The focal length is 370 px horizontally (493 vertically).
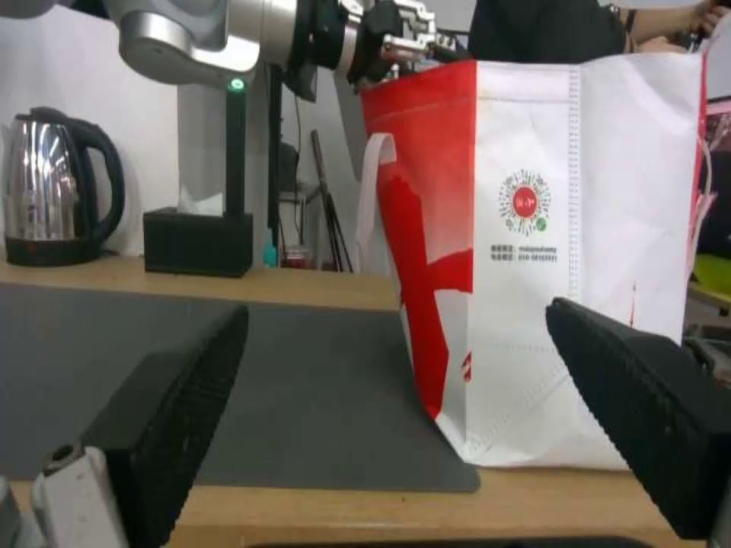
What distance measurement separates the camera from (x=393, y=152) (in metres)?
0.39

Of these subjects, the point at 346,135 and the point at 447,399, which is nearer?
the point at 447,399

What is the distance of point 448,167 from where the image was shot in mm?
350

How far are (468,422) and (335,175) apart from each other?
2.64m

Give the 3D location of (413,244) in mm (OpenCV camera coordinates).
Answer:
(48, -26, 387)

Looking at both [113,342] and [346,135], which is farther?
[346,135]

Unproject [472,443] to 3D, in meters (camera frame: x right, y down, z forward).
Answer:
(0.099, 0.116, 0.350)

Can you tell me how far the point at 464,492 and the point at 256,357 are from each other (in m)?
0.30

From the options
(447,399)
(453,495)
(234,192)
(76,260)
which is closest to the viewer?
(453,495)

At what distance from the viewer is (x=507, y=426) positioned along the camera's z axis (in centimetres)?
34.7

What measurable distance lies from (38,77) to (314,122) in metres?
2.09

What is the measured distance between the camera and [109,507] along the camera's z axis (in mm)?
66

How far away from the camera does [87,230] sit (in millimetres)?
796

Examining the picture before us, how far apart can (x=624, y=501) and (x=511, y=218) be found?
21.4 cm

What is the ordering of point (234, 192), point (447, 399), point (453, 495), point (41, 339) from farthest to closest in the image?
point (234, 192)
point (41, 339)
point (447, 399)
point (453, 495)

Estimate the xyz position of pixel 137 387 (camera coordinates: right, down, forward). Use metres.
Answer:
(-0.051, 0.018, 0.083)

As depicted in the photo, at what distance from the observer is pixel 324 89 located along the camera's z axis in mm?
2798

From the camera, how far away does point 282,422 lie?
388 millimetres

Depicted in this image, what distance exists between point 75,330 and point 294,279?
0.41 meters

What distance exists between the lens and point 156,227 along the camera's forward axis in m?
0.77

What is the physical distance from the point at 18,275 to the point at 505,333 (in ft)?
2.78

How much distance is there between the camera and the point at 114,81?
0.83 meters
